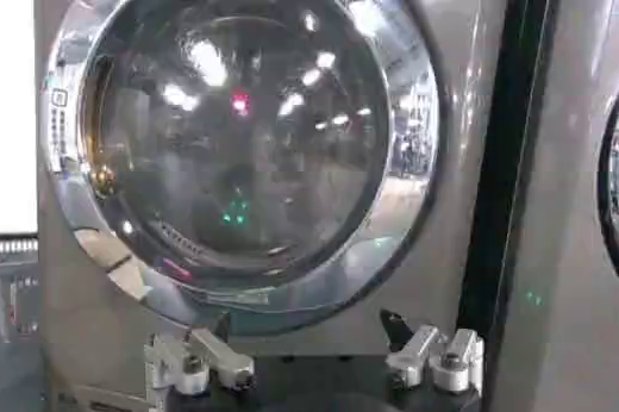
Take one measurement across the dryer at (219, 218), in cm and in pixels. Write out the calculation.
Real span ≈ 68.3 cm
Endpoints: (39, 218), (470, 218)
Apparent span = 470 - 39 = 431 px
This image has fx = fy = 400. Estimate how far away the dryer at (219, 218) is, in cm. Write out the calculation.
Distance = focal length × real span / apparent span = 400 × 68.3 / 431 = 63.4 cm
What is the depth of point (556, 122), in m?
0.54
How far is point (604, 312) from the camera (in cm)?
54.3
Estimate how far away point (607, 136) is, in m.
0.52
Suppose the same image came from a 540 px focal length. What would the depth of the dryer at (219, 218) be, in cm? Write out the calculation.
Distance = focal length × real span / apparent span = 540 × 68.3 / 431 = 85.6 cm
